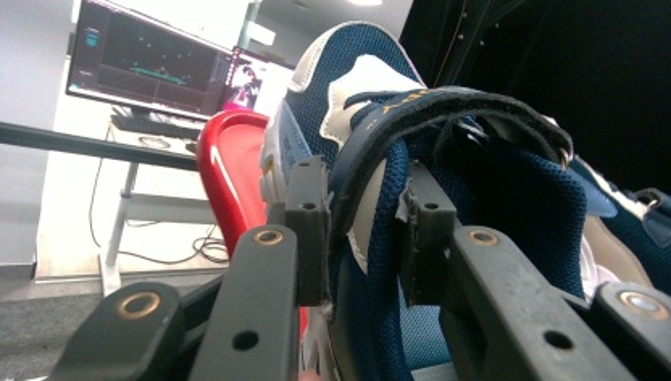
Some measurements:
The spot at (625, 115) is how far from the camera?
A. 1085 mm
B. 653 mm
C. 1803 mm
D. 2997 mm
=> A
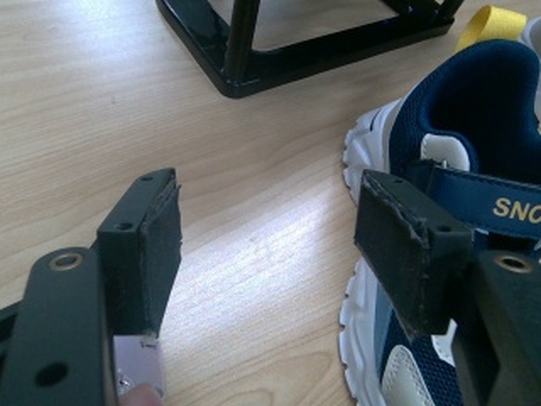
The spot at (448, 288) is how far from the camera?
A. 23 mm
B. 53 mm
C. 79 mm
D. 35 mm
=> C
